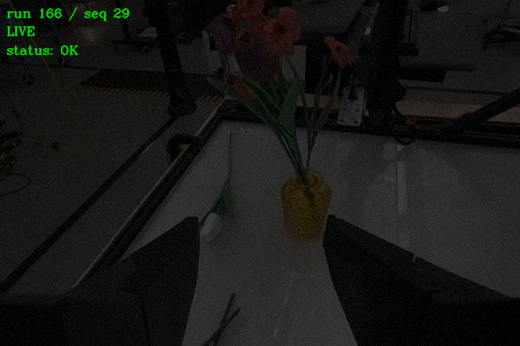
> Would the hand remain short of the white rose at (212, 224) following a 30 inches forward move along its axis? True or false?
false
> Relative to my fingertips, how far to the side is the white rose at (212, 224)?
1.9 inches to the left
